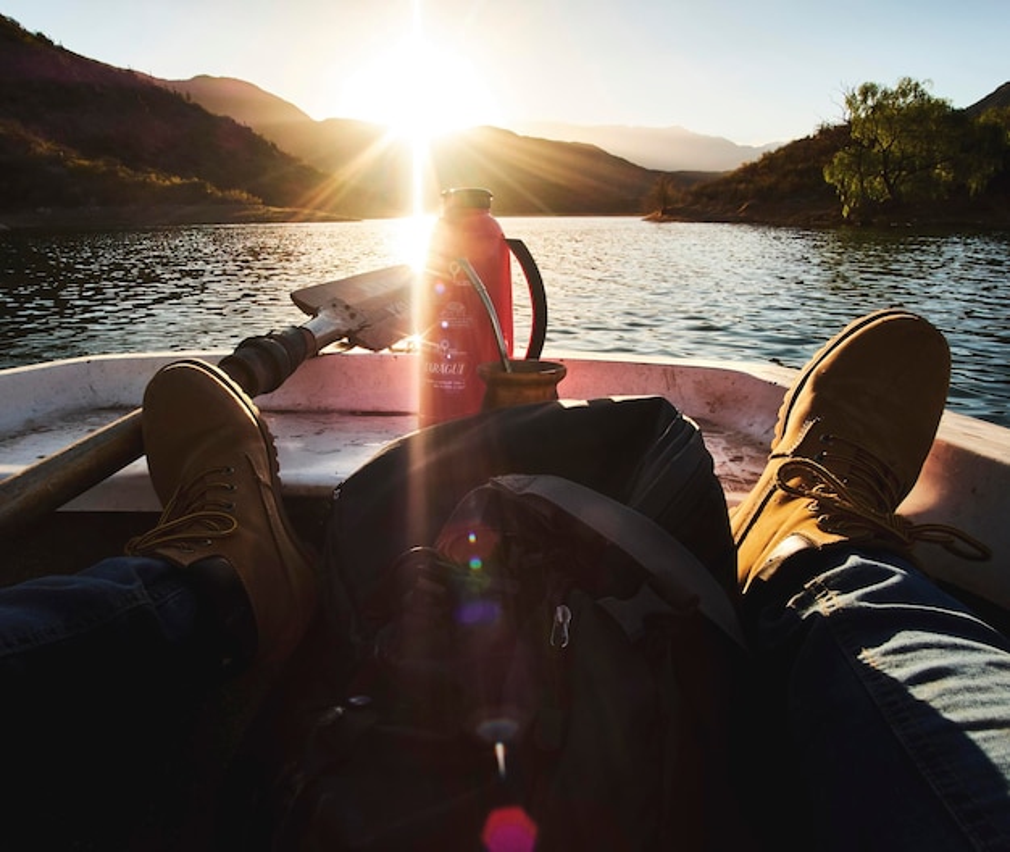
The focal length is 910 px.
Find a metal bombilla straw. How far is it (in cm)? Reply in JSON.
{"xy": [488, 309], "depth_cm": 107.9}
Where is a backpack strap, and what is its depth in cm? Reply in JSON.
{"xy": [631, 542], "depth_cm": 58.0}
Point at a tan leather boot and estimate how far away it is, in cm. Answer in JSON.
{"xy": [223, 497], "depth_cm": 83.6}
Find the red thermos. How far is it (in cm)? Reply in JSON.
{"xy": [462, 305], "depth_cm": 112.9}
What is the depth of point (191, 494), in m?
0.848
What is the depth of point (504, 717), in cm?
52.0
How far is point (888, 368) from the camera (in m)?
0.987
